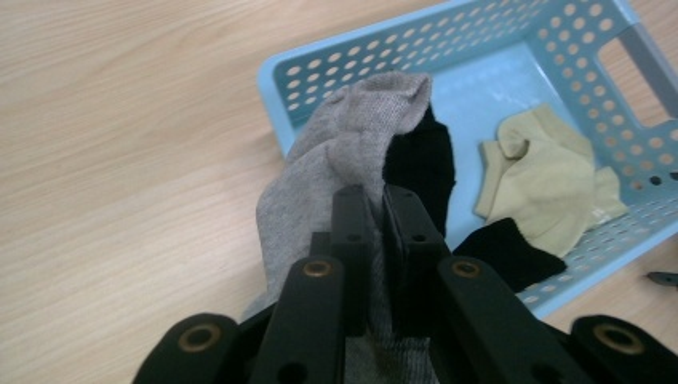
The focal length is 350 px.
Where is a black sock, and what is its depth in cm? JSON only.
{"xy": [494, 244], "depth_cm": 27.6}
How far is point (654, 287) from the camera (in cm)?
31.6
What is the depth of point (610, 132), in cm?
31.0
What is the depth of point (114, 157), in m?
0.262
